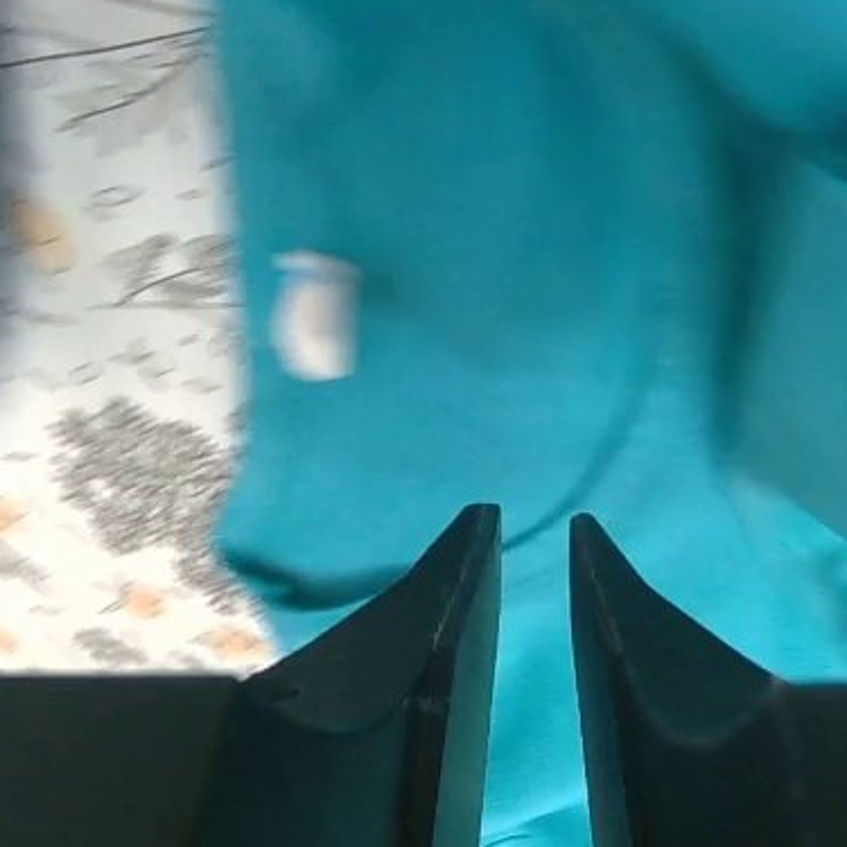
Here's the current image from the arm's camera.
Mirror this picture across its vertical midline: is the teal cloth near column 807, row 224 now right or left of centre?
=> left
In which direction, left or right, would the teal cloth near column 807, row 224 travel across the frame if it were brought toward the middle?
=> left
